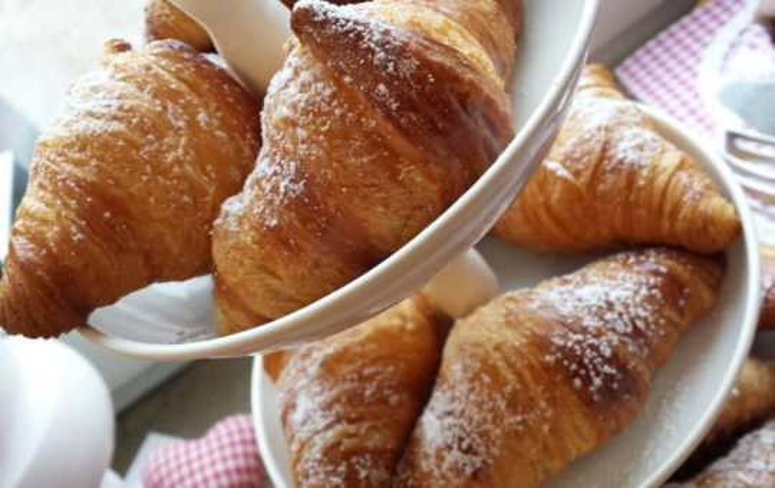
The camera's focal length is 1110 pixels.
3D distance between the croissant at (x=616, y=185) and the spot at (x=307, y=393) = 166 millimeters
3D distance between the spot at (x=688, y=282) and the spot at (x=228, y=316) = 207 millimeters
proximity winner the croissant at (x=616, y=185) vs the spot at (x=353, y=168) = The spot at (x=353, y=168)
